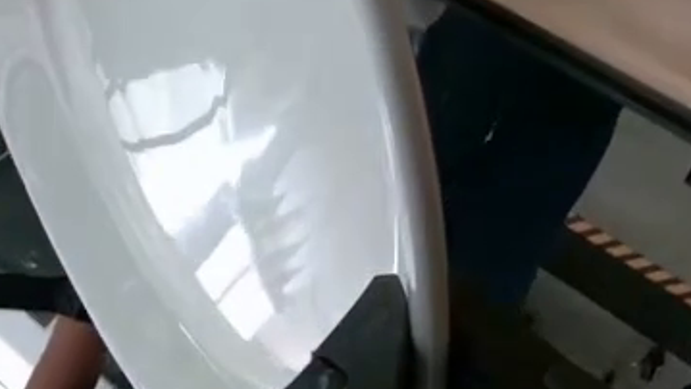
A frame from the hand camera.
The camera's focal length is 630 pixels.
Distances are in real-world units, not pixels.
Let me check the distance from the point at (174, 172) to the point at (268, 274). 4.5cm
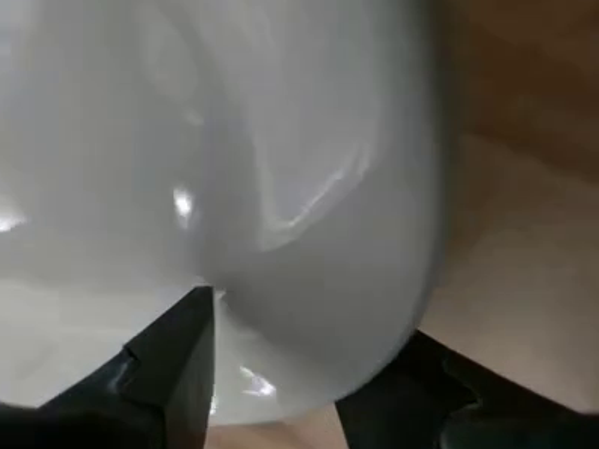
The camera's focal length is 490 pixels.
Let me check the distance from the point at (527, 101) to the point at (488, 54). 0.9cm
